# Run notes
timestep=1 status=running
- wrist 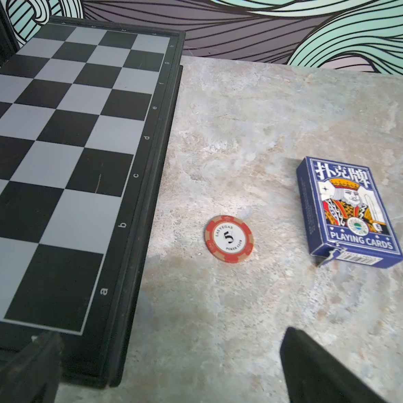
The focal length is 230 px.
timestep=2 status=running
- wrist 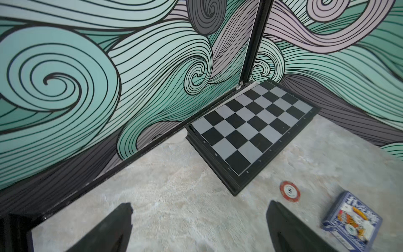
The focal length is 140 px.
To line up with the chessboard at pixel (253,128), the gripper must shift right.
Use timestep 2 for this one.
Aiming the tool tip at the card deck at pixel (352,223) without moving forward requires 0.276 metres right and 0.168 metres down.
